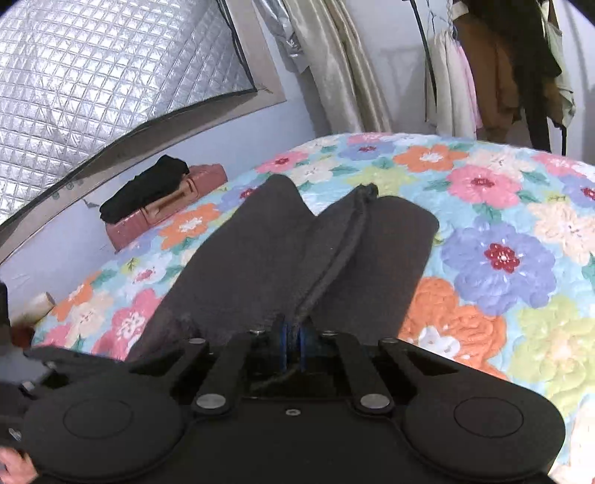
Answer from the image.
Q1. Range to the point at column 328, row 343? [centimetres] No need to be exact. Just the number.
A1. 10

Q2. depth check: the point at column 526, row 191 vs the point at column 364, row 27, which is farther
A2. point at column 364, row 27

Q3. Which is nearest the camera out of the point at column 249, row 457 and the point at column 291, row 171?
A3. point at column 249, row 457

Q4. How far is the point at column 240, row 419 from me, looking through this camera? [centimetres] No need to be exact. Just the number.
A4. 5

